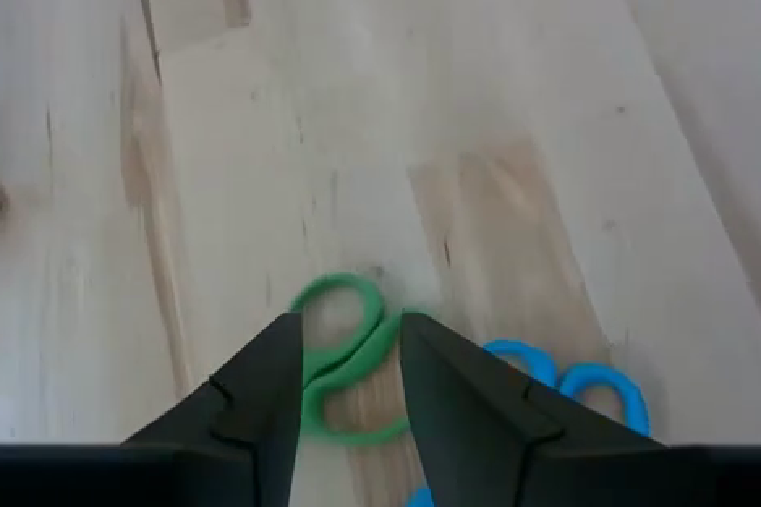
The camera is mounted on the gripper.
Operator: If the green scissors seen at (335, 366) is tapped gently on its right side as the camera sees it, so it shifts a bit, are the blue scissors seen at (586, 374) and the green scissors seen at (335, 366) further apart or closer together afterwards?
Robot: Further apart.
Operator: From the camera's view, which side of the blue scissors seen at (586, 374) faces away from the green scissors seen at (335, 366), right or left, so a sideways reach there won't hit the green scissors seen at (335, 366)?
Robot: Right.
